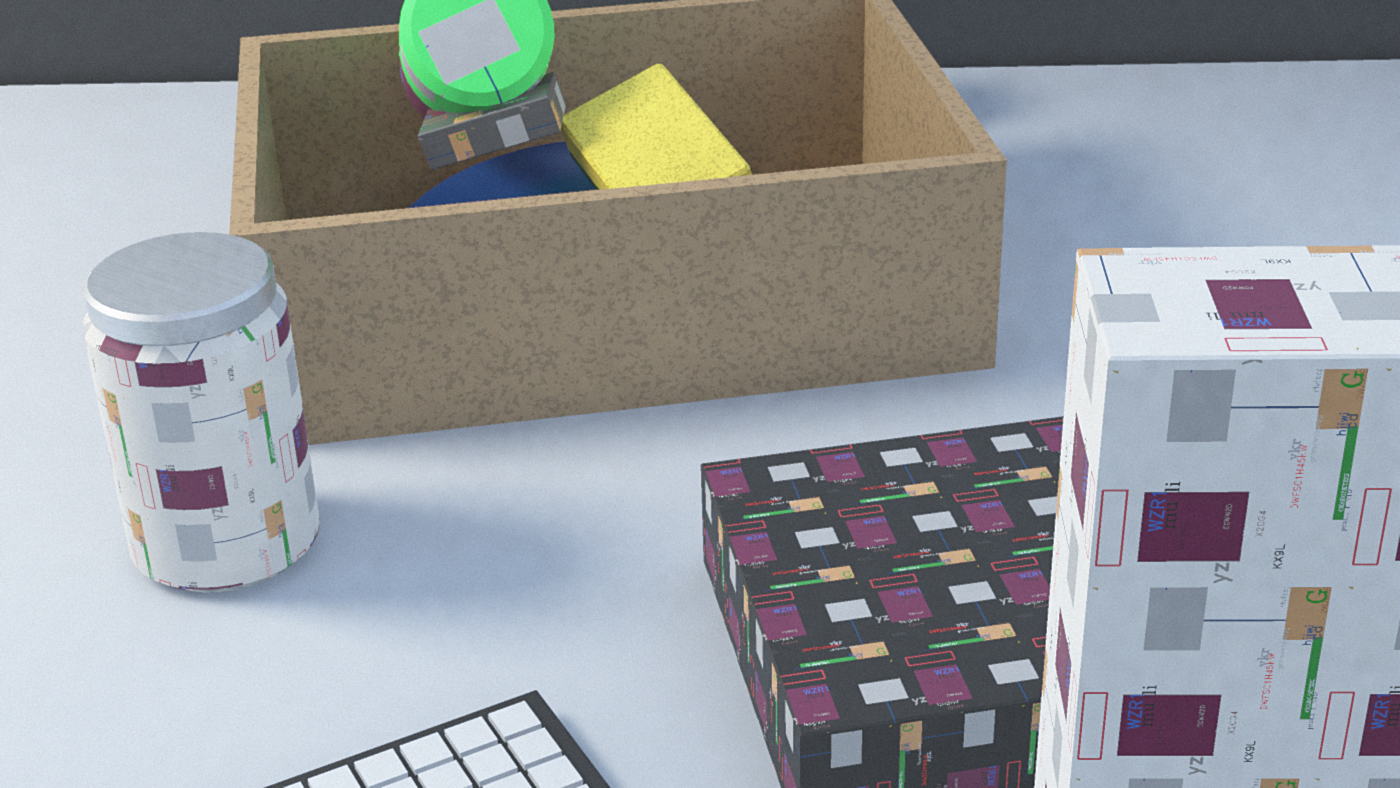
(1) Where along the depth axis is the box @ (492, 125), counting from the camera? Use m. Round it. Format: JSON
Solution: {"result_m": 1.08}
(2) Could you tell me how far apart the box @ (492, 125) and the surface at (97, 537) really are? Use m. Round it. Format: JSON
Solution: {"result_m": 0.30}
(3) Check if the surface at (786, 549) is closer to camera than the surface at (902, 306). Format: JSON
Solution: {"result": true}
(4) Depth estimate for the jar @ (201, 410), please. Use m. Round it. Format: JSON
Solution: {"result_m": 0.87}
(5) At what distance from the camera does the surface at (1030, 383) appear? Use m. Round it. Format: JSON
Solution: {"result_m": 1.06}
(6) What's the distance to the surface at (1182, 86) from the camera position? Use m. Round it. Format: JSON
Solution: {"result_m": 1.39}
